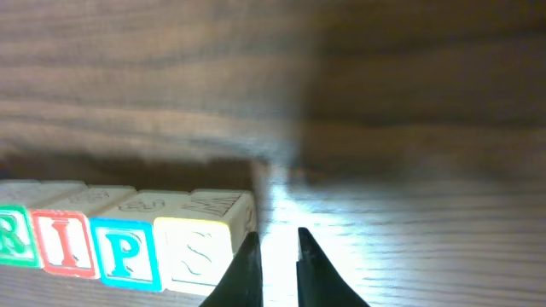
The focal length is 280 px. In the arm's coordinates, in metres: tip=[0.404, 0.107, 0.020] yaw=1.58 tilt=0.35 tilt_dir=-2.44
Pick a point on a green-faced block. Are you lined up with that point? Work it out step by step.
Green-faced block: pixel (18, 243)
Going straight down, the gripper lands at: (284, 222)
Offset right in the image ≈ -0.112 m
Offset up in the image ≈ -0.010 m
Image right, in the arm's axes = (cos(yaw), sin(yaw)) = (cos(1.58), sin(1.58)) = (-0.009, 1.000)
Image up, in the arm's axes = (-sin(yaw), cos(yaw)) = (-1.000, -0.009)
Move = offset right * image right + offset up * image up = -0.112 * (-0.009, 1.000) + (-0.010) * (-1.000, -0.009) = (0.011, -0.112) m
Goal = tip + move = (0.404, 0.107) + (0.011, -0.112) = (0.415, -0.005) m
Length of the move = sqrt(0.011^2 + (-0.112)^2) = 0.113 m
Lined up (within 0.02 m)? 0.113 >= 0.02, so no
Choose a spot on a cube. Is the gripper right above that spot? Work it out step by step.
Cube: pixel (122, 231)
Going straight down, the gripper lands at: (284, 222)
Offset right in the image ≈ -0.057 m
Offset up in the image ≈ 0.003 m
Image right, in the arm's axes = (cos(yaw), sin(yaw)) = (cos(1.58), sin(1.58)) = (-0.009, 1.000)
Image up, in the arm's axes = (-sin(yaw), cos(yaw)) = (-1.000, -0.009)
Move = offset right * image right + offset up * image up = -0.057 * (-0.009, 1.000) + 0.003 * (-1.000, -0.009) = (-0.002, -0.057) m
Goal = tip + move = (0.404, 0.107) + (-0.002, -0.057) = (0.402, 0.050) m
Length of the move = sqrt((-0.002)^2 + (-0.057)^2) = 0.057 m
Lined up (within 0.02 m)? 0.057 >= 0.02, so no
